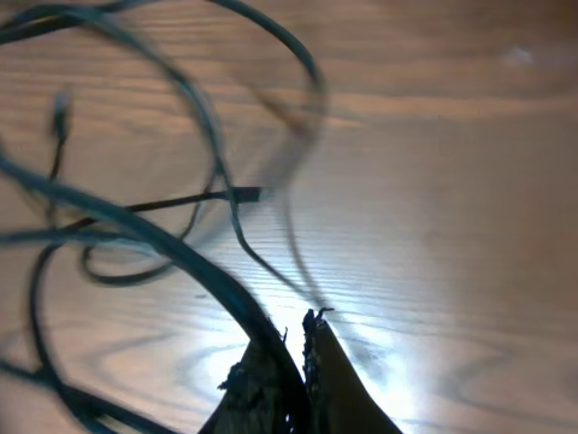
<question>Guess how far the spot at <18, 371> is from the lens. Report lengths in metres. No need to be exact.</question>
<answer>Around 0.40 m</answer>
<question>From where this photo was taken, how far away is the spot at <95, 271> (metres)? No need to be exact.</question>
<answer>Around 0.36 m</answer>
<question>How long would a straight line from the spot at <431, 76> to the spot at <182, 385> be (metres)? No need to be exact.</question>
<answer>Around 0.34 m</answer>
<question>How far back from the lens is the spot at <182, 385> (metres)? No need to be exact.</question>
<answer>Around 0.37 m</answer>
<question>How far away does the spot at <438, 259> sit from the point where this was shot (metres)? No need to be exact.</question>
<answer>Around 0.31 m</answer>
